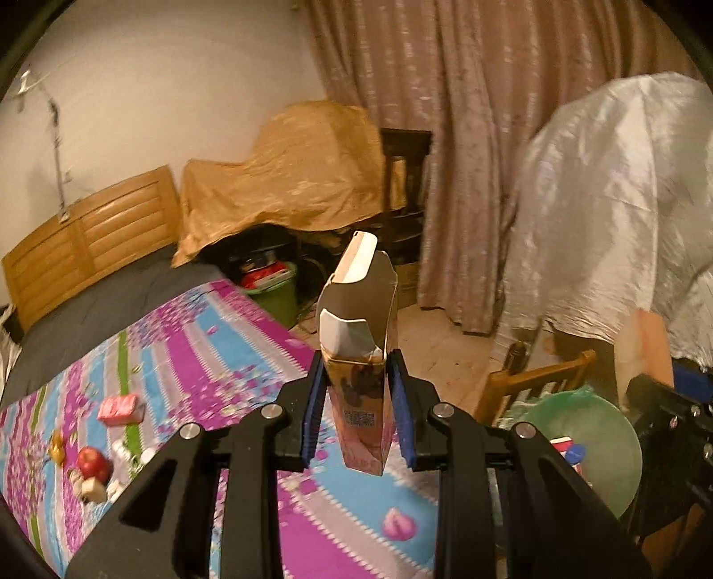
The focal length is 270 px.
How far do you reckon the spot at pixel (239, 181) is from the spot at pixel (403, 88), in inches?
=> 44 in
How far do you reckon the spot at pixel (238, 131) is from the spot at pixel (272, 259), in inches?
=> 44 in
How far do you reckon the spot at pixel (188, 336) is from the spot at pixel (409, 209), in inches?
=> 46 in
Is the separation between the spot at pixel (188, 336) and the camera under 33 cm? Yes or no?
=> no
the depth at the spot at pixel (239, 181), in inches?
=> 55 in
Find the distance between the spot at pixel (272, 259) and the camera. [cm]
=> 139 cm
